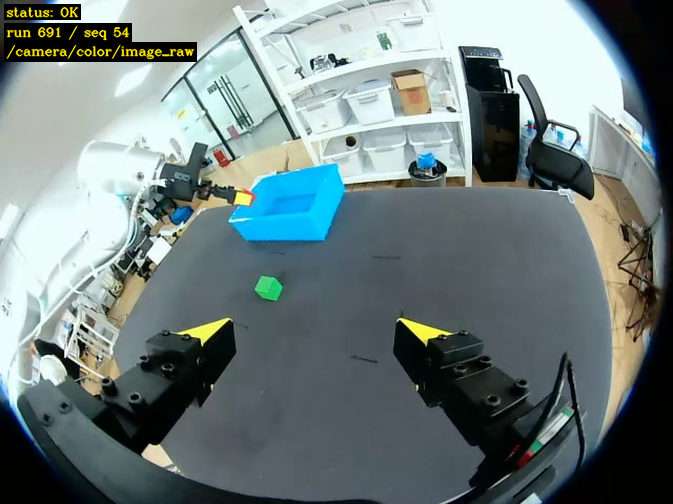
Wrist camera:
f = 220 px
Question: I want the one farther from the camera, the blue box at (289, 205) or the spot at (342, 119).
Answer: the spot at (342, 119)

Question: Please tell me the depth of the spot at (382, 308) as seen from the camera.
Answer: 28.5cm

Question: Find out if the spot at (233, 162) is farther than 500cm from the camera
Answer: no

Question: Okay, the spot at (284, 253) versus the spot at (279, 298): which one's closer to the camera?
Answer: the spot at (279, 298)

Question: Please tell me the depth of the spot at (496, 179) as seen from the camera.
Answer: 122.9cm

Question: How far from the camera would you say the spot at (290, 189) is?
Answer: 55.4cm

